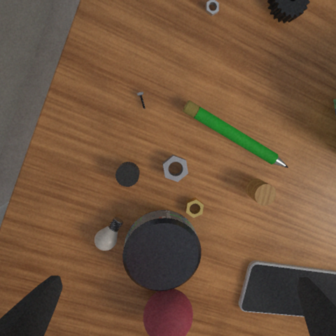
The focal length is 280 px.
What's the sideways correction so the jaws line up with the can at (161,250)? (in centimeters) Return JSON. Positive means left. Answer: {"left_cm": 3.1}
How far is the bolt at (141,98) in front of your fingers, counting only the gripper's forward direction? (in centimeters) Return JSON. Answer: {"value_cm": 20.6}
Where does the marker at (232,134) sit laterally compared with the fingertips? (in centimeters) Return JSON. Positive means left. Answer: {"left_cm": -4.6}
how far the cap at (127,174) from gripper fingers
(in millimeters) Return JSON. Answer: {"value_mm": 185}
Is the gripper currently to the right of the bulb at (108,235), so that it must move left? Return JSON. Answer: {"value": true}
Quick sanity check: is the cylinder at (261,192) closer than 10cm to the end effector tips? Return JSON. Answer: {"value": false}
